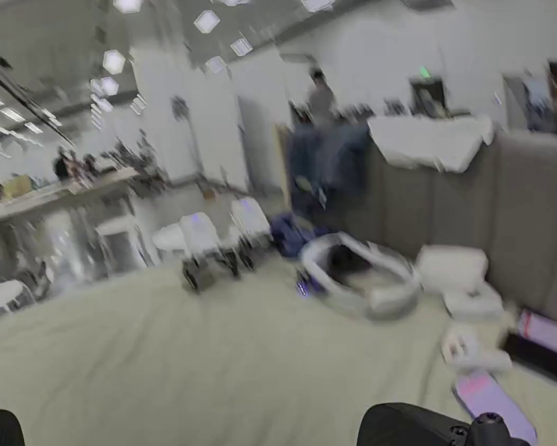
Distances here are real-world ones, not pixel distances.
The vector from point (290, 215) to point (326, 162) has a length of 249 mm.
In the comparison between point (209, 282) and point (131, 136), the closer to the camera is point (209, 282).
Looking at point (326, 162) and point (295, 207), the one further back is point (295, 207).
The difference in camera distance, point (358, 64) minus point (170, 36), is 1695 mm.
The direct distance between point (170, 36) and point (209, 282) works out to 6221 mm.
